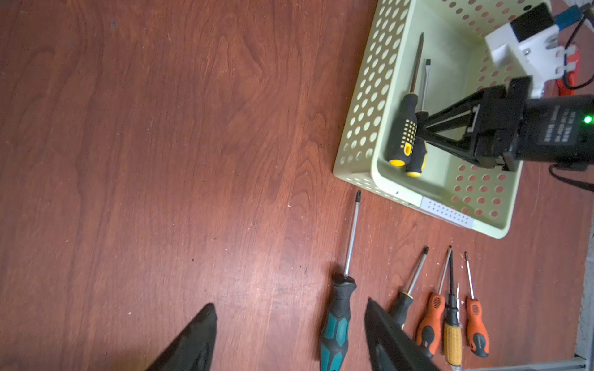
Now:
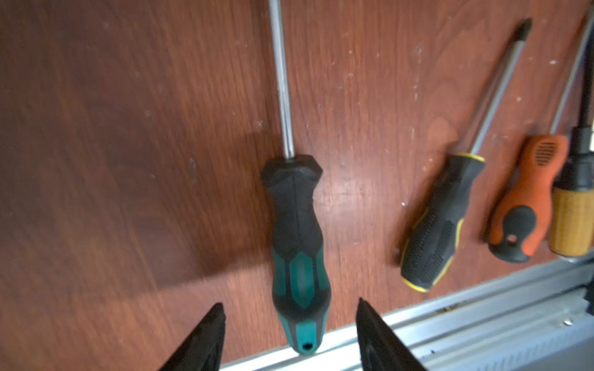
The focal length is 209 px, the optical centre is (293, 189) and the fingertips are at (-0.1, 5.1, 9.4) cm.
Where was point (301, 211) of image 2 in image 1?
[347, 300]
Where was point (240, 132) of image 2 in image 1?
[326, 260]
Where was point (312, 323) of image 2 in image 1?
[341, 357]
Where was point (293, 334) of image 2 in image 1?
[330, 361]
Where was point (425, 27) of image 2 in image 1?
[393, 240]
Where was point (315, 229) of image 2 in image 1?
[349, 310]
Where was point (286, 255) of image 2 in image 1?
[338, 318]
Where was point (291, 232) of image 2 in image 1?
[341, 309]
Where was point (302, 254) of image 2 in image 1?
[344, 319]
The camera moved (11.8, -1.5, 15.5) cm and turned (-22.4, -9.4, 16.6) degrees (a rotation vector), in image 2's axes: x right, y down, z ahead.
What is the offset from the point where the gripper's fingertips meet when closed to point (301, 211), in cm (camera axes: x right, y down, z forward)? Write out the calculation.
Match in image 1: (347, 300)
Lens distortion: small
Corrected for the turn = (347, 300) rotated by (22.4, 9.4, -16.6) degrees = (395, 191)
Disparity in x = 395 - 301 = 94 px
Pixels from centre = 395 - 293 = 102 px
Depth = (focal length · move right - pixels from centre · move ahead) / disparity = (209 · 11.8 - 102 · 15.5) / 94 = (2466.2 - 1581) / 94 = 885.2 / 94 = 9.4 cm
Right of the camera = (x - centre x) · depth / focal length = (301 - 293) · 9.4 / 209 = 0.4 cm
Down from the camera = (y - centre y) · depth / focal length = (211 - 189) · 9.4 / 209 = 1.0 cm
From the fingertips = (right, down, depth) - fingertips = (0.4, 1.0, 9.4) - (-0.1, 5.1, 9.4) = (0.5, -4.1, 0.0) cm
Would the fingertips close on that exact spot? no
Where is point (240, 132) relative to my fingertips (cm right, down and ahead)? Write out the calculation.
Match in image 1: (326, 260)
Lens distortion: small
Corrected for the turn = (326, 260) rotated by (22.4, 9.4, -16.6) degrees = (368, 161)
Disparity in x = 368 - 240 = 128 px
Pixels from centre = 368 - 293 = 75 px
Depth = (focal length · move right - pixels from centre · move ahead) / disparity = (209 · 11.8 - 75 · 15.5) / 128 = (2466.2 - 1162.5) / 128 = 1303.7 / 128 = 10.2 cm
Right of the camera ≈ -2.6 cm
Down from the camera ≈ -2.6 cm
From the fingertips = (right, down, depth) - fingertips = (-2.6, -2.6, 10.2) - (-0.1, 5.1, 9.4) = (-2.5, -7.7, 0.8) cm
Would the fingertips close on that exact spot? no
